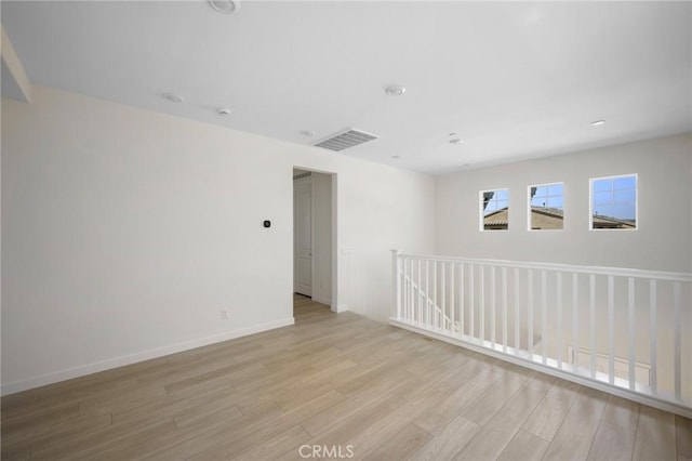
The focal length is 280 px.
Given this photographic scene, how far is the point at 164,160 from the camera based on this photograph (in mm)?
3160

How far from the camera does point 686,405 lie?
2.09 m

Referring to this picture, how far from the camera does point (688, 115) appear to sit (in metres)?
3.23

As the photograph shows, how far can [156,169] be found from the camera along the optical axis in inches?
122

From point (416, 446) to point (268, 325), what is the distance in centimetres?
264

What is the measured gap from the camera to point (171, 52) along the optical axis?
2.10m

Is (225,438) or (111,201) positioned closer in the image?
(225,438)

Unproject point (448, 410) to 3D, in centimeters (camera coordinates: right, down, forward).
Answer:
(78, 138, 218)

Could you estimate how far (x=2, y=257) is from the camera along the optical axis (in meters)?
2.38

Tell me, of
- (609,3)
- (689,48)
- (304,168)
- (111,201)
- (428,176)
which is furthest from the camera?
(428,176)

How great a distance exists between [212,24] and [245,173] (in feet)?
6.83

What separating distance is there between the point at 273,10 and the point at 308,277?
4.90 m

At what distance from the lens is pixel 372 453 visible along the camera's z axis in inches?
69.1

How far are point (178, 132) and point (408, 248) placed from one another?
463 centimetres

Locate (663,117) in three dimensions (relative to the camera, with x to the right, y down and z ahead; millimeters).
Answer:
(3686, -1312, 3293)

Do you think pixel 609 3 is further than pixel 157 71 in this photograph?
No

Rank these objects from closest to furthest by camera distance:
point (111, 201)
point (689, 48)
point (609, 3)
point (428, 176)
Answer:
point (609, 3), point (689, 48), point (111, 201), point (428, 176)

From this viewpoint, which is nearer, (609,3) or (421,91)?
(609,3)

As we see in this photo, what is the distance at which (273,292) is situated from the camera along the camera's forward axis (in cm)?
403

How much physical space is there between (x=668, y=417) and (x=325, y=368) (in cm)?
269

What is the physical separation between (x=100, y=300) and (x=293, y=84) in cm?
281

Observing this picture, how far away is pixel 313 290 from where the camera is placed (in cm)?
572

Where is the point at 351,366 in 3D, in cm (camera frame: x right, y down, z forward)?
(6, 139, 290)
